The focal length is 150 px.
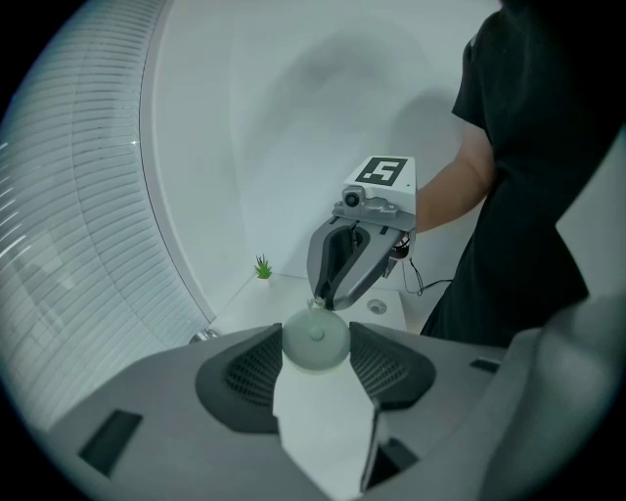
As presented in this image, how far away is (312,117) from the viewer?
1.163 ft

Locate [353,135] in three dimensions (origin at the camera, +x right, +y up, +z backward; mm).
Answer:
(116, 333, -358)

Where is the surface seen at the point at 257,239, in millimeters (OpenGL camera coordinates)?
(-233, 46, -593)

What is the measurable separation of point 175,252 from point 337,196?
0.499 m

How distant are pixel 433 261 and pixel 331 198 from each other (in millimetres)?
443

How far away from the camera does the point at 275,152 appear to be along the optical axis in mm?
423

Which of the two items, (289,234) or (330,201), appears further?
(289,234)

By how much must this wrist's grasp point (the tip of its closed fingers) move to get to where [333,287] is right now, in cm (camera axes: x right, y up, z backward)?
(0.9, 2.1, -1.5)

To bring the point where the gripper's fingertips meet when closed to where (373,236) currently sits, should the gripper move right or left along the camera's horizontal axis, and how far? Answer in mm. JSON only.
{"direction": "right", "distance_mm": 56}

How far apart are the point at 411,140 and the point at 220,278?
0.757 meters

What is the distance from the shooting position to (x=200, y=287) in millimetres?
387

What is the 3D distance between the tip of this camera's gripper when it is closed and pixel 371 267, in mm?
61

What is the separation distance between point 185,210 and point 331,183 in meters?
0.432

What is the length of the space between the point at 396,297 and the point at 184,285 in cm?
72.6

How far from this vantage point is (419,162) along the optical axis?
34.6cm

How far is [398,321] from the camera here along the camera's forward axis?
0.425 meters

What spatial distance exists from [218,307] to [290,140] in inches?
24.42

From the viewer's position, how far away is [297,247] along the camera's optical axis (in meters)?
0.570

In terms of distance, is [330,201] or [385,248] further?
[330,201]

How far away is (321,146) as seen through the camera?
0.391 metres

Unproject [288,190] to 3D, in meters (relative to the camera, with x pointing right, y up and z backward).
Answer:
(-0.086, 0.203, -0.475)

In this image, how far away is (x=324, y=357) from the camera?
0.283ft

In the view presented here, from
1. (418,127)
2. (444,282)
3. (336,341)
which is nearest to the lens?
(336,341)

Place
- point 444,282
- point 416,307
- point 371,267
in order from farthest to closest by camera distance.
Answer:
point 416,307 > point 444,282 > point 371,267

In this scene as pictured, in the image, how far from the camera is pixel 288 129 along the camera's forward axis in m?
0.382

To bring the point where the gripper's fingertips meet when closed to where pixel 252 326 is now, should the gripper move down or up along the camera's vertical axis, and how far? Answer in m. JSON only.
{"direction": "down", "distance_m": 0.196}

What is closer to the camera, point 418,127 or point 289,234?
point 418,127
